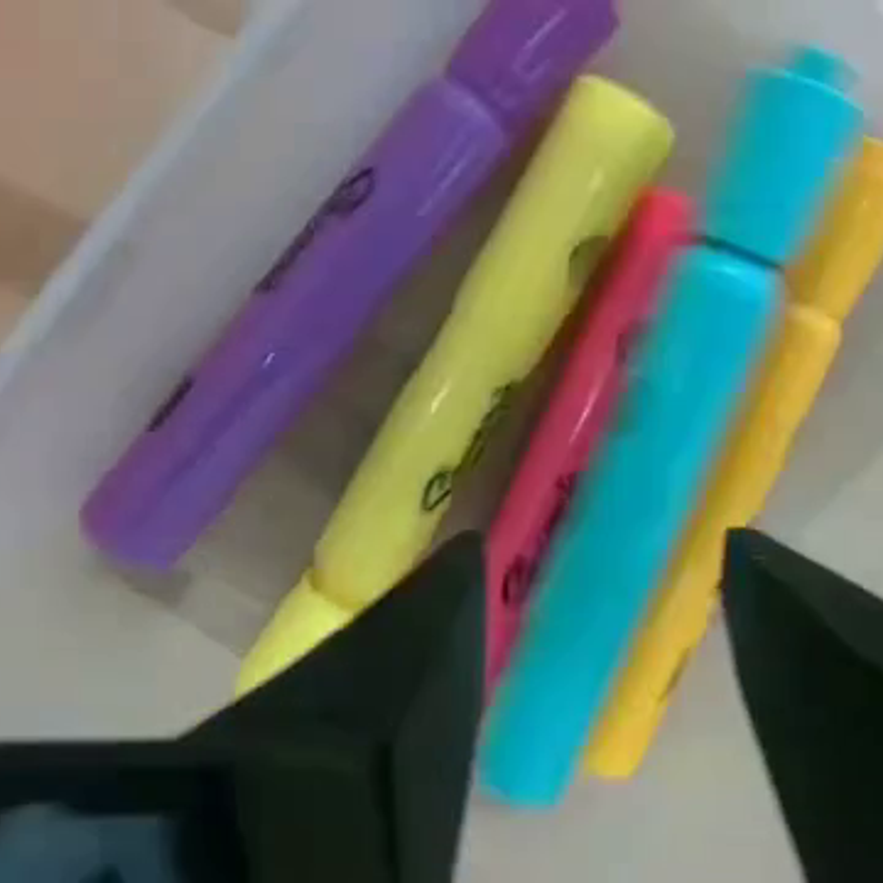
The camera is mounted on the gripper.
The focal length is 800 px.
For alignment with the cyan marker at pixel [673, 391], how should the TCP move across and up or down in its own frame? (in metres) 0.01 m right, 0.02 m up
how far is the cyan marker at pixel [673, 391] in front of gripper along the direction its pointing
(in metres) about 0.02 m
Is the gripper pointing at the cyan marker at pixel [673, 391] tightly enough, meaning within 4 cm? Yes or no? yes
